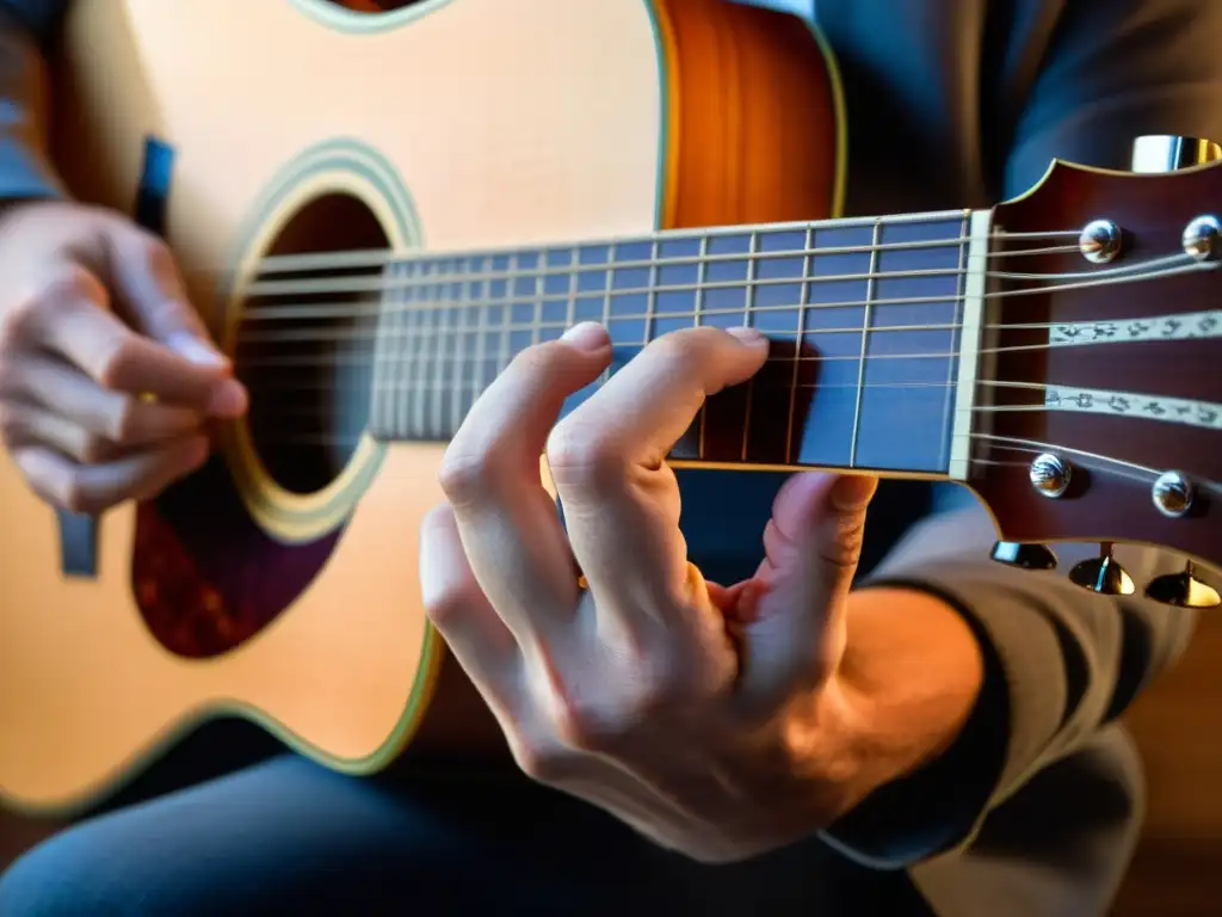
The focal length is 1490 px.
Does a 8 cm opening suffice to grasp the guitar neck across its width? Yes.
